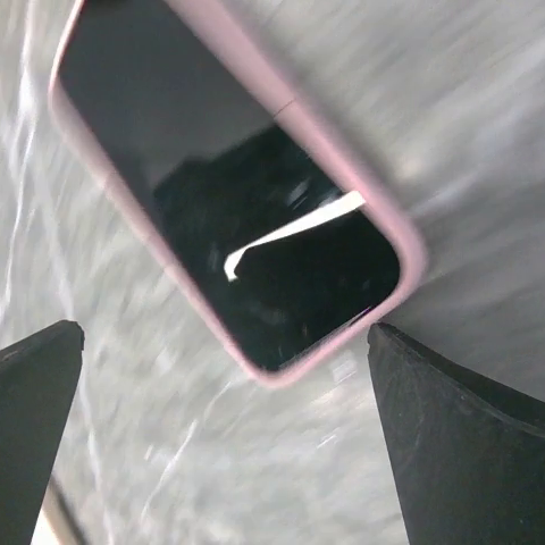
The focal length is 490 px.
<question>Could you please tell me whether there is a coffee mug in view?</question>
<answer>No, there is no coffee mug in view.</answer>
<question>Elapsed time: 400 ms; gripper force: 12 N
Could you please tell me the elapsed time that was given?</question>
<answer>400 ms</answer>
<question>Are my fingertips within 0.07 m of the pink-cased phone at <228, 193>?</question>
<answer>Yep.</answer>
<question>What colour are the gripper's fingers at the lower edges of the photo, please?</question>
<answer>Dark grey or black</answer>
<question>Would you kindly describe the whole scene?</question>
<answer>A phone with a pink edge lies on a grey, marbled surface with pale veins, and a thin white strip shows across its dark, glossy face. Two dark gripper fingers reach in from the lower left and lower right. The picture is slightly blurry.</answer>
